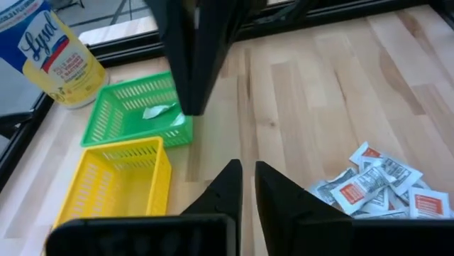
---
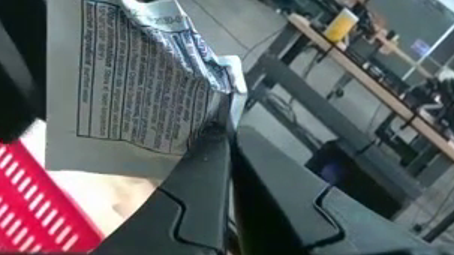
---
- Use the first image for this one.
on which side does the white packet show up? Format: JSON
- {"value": "right"}
